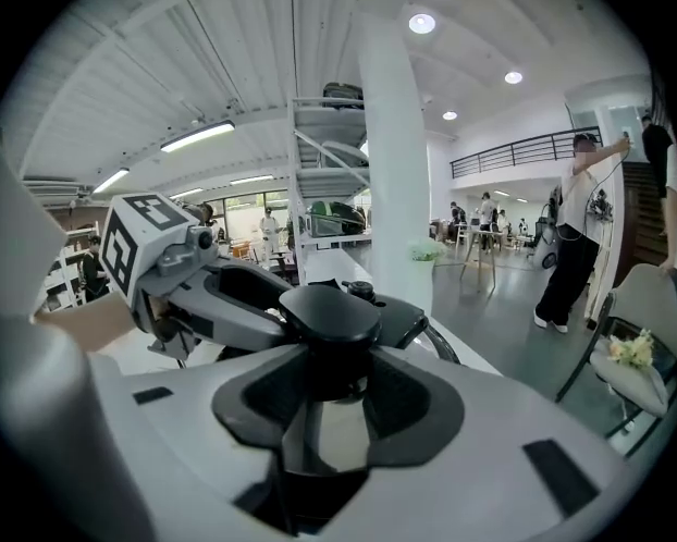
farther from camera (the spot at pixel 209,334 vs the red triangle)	can't see any red triangle
measured depth of the white pillar	665 mm
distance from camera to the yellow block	no yellow block in view
distance camera to the spot at pixel 457,300	1762 mm
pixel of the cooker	cooker not found
